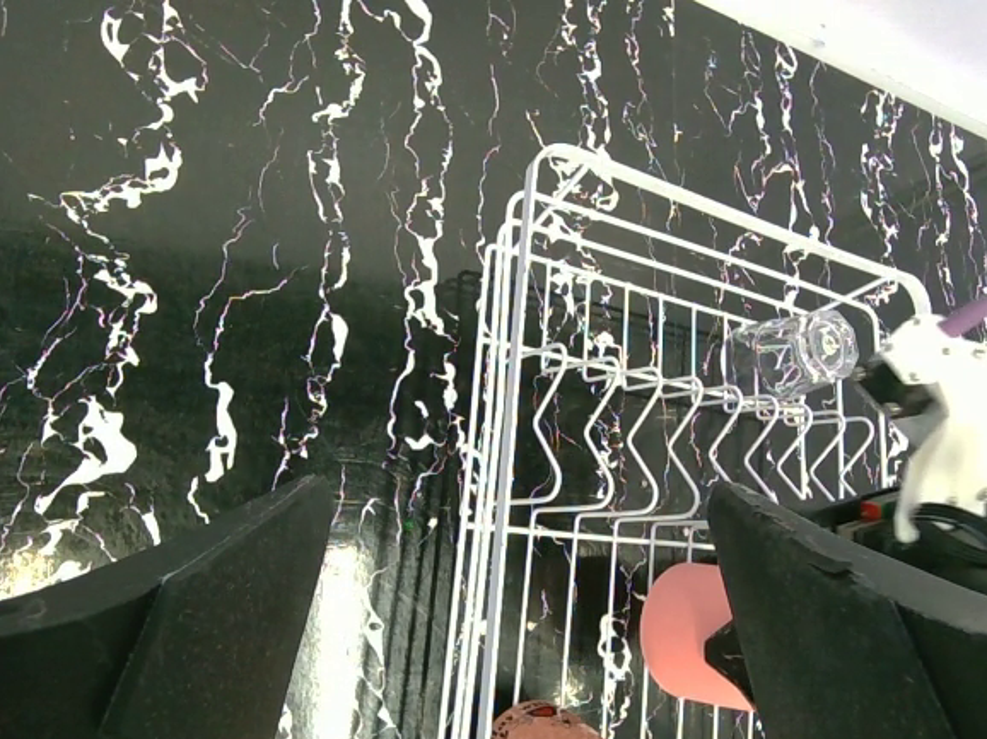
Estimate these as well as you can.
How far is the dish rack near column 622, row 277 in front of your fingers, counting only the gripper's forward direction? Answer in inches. 12.0
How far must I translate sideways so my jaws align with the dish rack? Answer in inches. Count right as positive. +2.7
